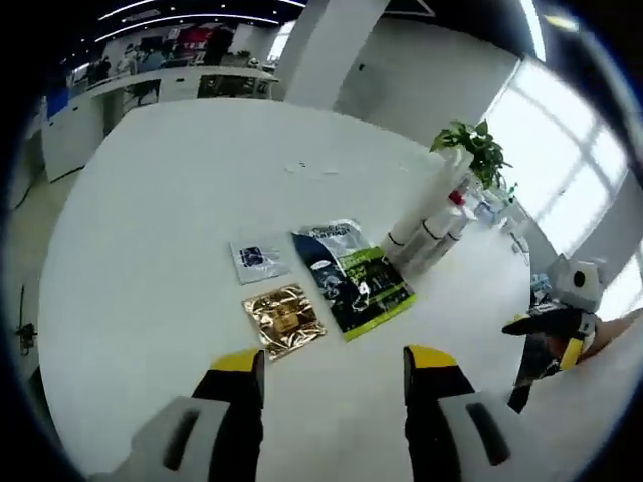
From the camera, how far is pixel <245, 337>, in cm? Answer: 16.8 cm
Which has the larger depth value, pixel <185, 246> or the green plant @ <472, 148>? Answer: the green plant @ <472, 148>
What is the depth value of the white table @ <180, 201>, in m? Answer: 0.227 m
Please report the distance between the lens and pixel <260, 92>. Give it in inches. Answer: 90.1 in
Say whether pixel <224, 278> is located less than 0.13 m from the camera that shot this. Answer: no
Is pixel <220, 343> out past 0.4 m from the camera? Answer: no
